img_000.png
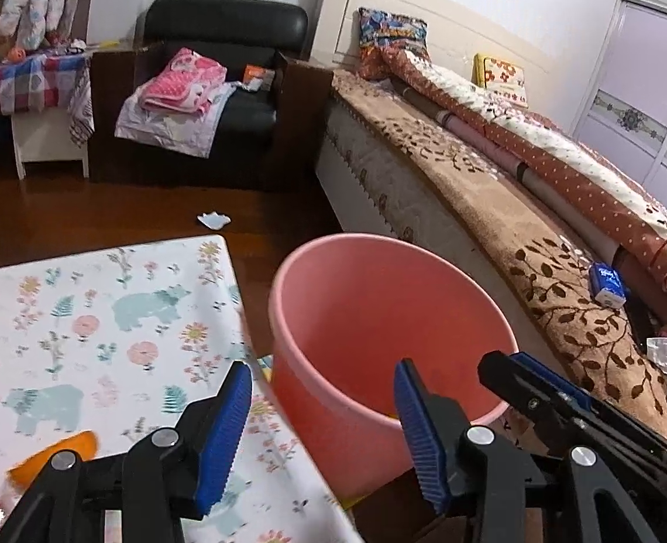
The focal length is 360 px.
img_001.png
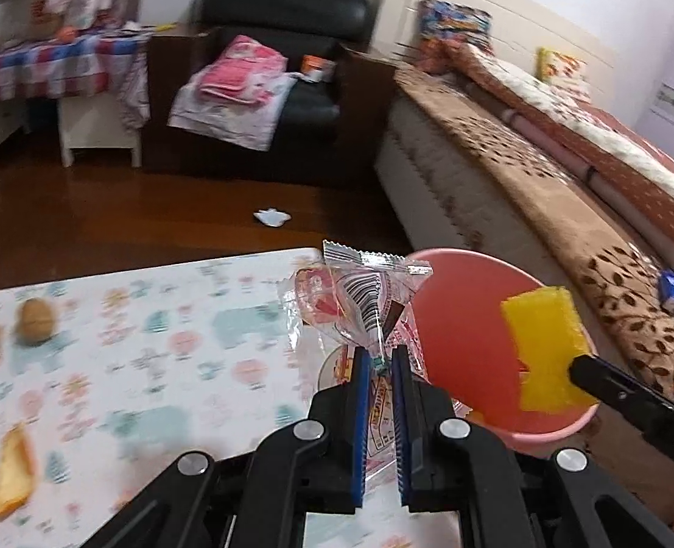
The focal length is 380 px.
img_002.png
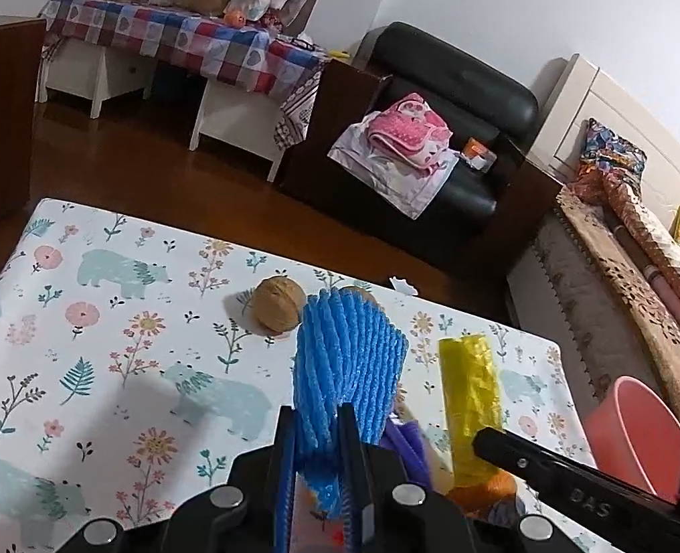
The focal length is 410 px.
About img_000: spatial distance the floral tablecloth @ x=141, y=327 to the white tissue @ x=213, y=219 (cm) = 101.5
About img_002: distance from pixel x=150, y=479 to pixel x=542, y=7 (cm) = 227.1
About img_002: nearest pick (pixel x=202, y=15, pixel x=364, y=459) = pixel x=364, y=459
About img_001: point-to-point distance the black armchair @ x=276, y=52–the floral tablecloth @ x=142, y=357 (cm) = 145.4
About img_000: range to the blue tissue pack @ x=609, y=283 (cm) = 43.5
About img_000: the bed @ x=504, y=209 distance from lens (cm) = 61.8
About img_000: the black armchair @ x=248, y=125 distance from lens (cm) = 121.8
